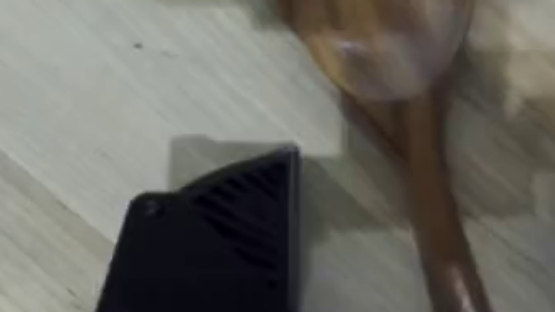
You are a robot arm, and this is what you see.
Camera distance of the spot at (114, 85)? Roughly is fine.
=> 20 cm
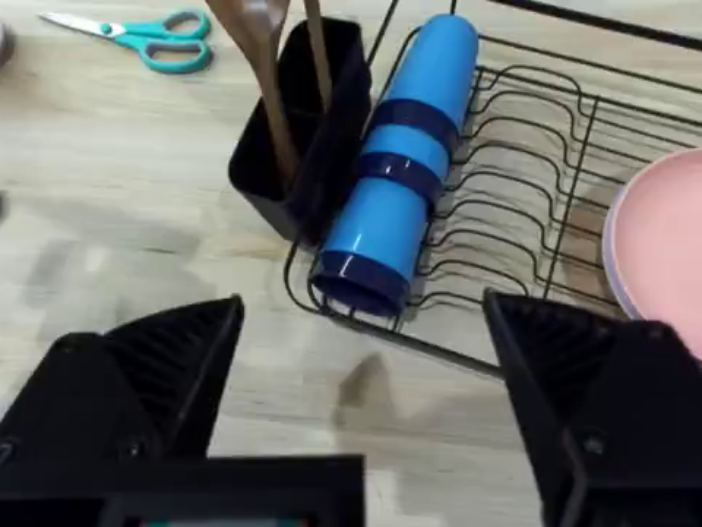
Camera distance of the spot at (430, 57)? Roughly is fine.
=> 44 cm
